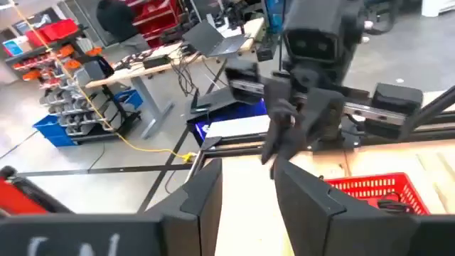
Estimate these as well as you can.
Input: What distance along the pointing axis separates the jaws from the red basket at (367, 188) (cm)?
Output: 27.7 centimeters
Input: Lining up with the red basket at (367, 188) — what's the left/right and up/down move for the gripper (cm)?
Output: Right by 25.2 centimeters, then down by 19.8 centimeters
